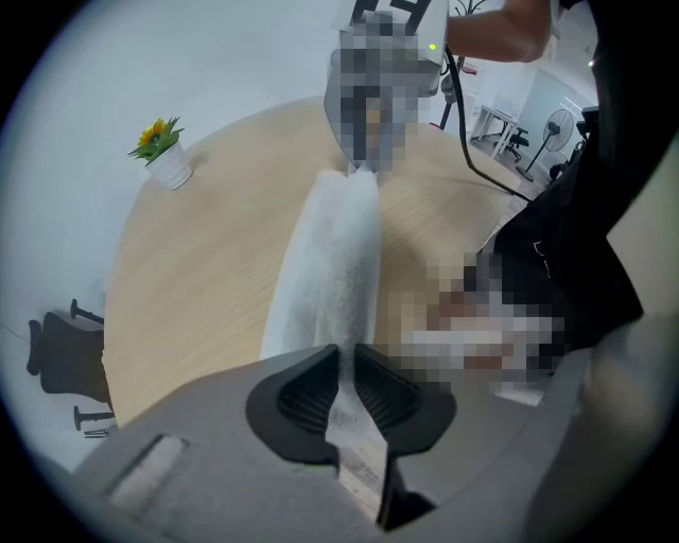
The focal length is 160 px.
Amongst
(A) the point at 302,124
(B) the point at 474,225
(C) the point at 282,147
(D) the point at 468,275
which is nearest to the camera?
(D) the point at 468,275

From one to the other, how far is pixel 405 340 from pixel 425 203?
0.582ft

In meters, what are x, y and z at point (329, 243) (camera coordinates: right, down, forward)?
(-0.013, -0.024, 0.157)

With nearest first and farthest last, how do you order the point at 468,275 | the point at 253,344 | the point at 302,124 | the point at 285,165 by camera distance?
the point at 253,344 < the point at 468,275 < the point at 285,165 < the point at 302,124

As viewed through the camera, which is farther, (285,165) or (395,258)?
(285,165)

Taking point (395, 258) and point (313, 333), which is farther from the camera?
point (395, 258)

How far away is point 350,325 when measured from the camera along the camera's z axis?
0.402ft

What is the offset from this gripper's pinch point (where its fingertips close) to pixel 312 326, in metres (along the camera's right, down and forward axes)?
(-0.034, -0.004, 0.021)

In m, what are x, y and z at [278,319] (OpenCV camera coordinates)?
(-0.059, 0.048, 0.139)

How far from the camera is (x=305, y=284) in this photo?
145 mm

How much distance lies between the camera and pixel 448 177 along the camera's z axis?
0.23 metres

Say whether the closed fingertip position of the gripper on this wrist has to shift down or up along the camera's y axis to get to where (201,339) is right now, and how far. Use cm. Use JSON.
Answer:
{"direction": "down", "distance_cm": 2.2}

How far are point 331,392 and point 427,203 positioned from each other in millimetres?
238

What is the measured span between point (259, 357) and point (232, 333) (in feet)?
0.12

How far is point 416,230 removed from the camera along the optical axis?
0.18 m

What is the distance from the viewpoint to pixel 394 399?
64mm

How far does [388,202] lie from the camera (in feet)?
0.65

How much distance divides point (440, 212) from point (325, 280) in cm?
17.6

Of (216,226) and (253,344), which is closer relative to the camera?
(253,344)

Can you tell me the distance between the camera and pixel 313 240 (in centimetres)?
16.2

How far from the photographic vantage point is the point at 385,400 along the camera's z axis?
0.229ft

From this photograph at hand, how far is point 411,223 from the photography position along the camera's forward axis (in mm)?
181

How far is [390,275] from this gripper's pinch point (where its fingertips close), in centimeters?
7.4

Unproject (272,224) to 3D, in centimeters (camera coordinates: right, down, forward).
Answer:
(-8.8, -5.5, 18.7)

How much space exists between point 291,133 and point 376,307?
0.46 m

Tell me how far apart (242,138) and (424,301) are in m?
0.62

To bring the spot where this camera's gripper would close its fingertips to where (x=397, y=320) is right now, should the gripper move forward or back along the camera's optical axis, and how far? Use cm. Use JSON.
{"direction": "forward", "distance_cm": 2.3}
